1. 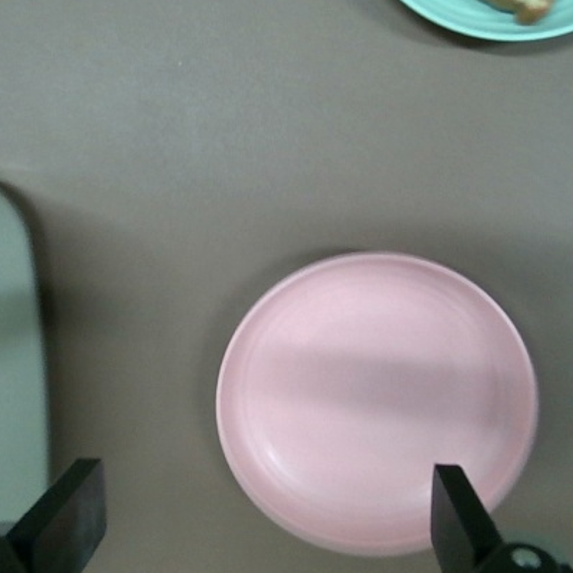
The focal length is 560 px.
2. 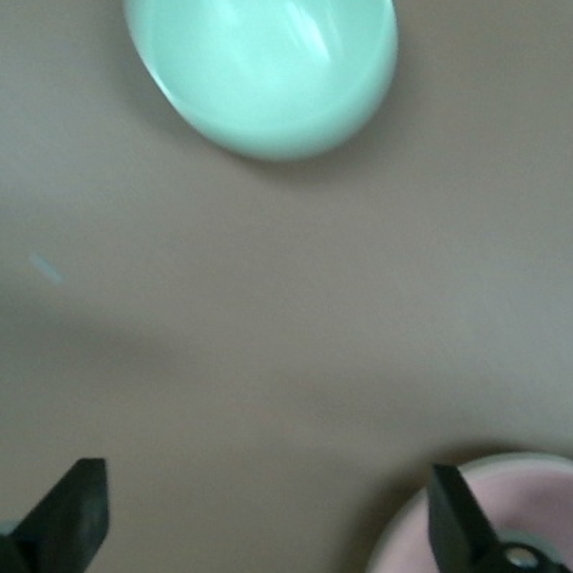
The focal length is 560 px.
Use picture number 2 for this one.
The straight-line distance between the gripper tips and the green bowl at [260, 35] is 0.265 metres.
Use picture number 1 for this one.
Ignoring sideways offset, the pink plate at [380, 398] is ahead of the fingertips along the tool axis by 0.201 metres.
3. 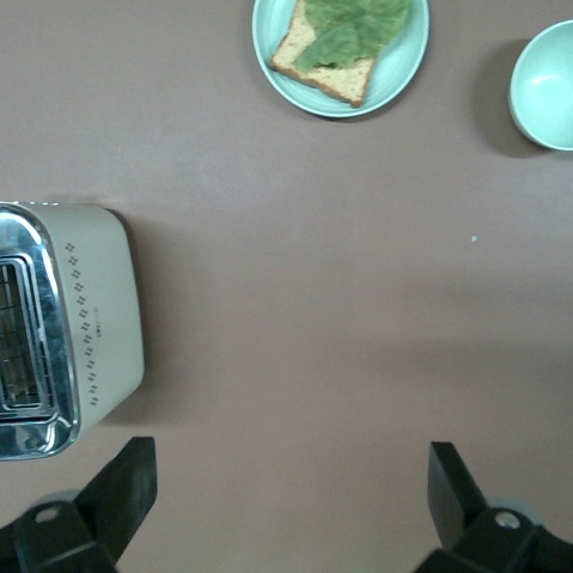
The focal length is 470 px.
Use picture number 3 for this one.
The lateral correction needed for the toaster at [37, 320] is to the left.
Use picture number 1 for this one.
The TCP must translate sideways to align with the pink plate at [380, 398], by 0.060 metres to the right.
